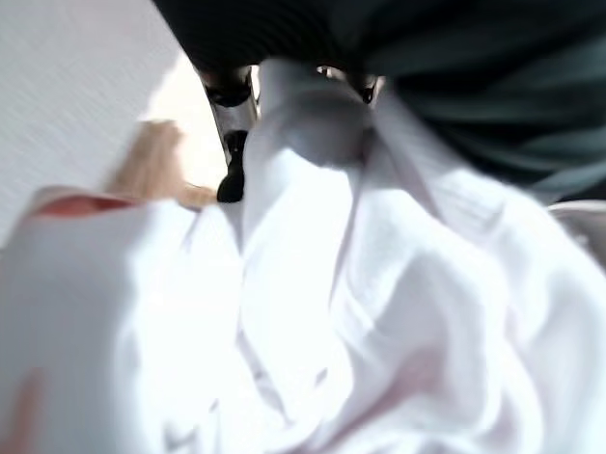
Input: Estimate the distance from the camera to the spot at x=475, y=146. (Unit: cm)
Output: 6.8 centimetres
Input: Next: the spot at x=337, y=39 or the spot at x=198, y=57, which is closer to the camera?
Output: the spot at x=337, y=39
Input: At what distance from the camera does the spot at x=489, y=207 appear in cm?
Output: 7.1 centimetres
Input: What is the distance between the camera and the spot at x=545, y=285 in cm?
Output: 7.2 centimetres
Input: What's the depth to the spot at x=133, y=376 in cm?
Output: 6.5 centimetres
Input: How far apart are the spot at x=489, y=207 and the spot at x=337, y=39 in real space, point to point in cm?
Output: 5.1 centimetres
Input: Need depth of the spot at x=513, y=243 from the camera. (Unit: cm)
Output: 7.1 centimetres
